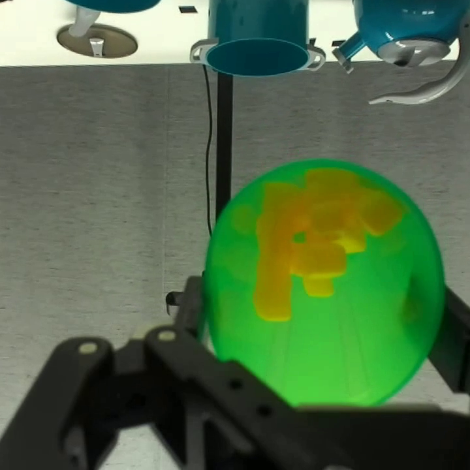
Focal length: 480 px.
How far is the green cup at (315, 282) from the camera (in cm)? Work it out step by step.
True size: about 7.3 cm
Edge pixels: (204, 282), (444, 282)
Apparent size = 444 - 204 = 240 px
Distance = focal length * true size / apparent size = 480 * 7.3 / 240 = 14.6 cm
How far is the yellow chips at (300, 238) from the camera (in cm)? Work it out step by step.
True size: about 4.8 cm
Edge pixels: (255, 288), (357, 176)
Apparent size = sqrt((357 - 255)^2 + (288 - 176)^2) = 151 px
Distance = focal length * true size / apparent size = 480 * 4.8 / 151 = 15.3 cm
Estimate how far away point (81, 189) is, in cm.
107.3
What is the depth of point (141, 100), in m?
1.072
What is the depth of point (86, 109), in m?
1.078
